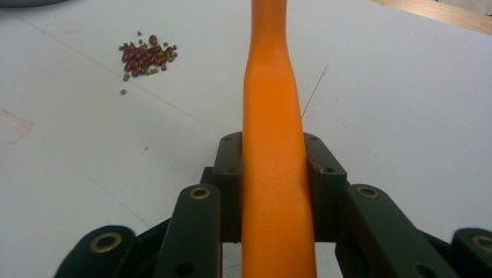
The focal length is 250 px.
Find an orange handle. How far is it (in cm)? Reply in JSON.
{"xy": [277, 236], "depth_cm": 7.2}
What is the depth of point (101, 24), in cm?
30.8
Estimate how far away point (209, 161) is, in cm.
20.9
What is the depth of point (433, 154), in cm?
21.6
